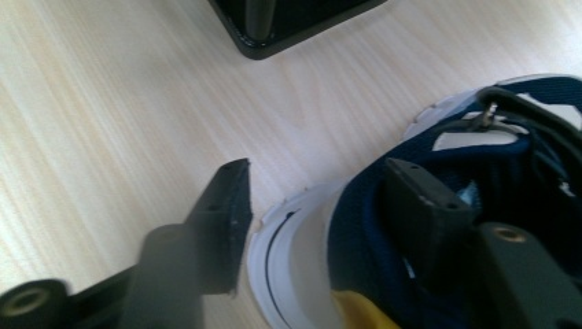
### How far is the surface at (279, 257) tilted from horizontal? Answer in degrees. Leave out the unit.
0

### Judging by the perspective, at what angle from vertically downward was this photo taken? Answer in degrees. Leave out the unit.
15

